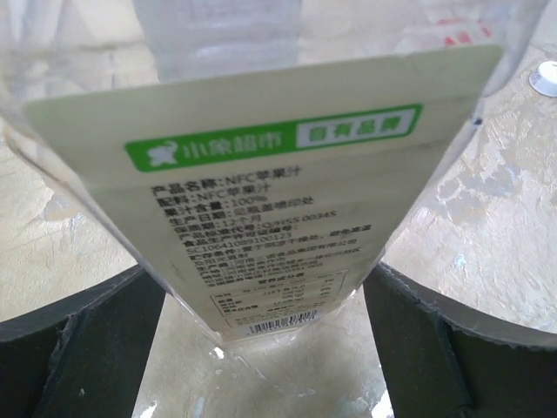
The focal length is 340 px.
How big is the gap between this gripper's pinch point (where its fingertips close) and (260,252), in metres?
0.072

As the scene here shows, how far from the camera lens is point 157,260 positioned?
0.072 m

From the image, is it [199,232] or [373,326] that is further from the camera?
[373,326]

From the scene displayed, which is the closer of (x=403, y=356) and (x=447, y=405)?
(x=447, y=405)

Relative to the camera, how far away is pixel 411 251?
20.2 cm

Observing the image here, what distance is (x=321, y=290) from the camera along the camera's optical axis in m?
0.112

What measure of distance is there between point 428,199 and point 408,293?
135mm

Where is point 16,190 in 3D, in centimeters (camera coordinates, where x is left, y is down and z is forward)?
(16.7, -1.3, 21.0)

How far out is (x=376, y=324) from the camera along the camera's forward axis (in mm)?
134

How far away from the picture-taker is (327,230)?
0.245 ft

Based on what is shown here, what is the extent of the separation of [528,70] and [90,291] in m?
0.359

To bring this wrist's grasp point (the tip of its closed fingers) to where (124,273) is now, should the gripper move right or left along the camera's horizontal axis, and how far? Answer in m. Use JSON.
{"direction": "left", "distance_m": 0.049}

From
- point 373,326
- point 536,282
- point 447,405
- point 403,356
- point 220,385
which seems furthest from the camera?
point 536,282

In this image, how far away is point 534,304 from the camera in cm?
18.9

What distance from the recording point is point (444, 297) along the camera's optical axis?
99 millimetres

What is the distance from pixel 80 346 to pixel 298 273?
0.059 metres

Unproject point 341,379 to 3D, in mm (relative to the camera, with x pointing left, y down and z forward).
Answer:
(-28, 83, 166)

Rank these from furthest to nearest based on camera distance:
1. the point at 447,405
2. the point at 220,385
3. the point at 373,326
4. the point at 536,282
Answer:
the point at 536,282 > the point at 220,385 > the point at 373,326 > the point at 447,405

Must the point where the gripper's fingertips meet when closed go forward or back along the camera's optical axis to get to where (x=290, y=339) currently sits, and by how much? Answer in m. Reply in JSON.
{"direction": "forward", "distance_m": 0.026}

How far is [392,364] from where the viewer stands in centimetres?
11.5

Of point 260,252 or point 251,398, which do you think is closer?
point 260,252

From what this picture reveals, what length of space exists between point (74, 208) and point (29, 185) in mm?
37

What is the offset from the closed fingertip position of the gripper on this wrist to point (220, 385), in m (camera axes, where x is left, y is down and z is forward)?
(0.022, 0.059, 0.015)

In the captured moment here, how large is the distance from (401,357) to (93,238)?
0.177m

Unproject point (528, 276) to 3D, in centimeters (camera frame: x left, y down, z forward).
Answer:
(-14.4, 3.8, 19.7)

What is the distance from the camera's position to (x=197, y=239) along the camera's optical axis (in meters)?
0.068
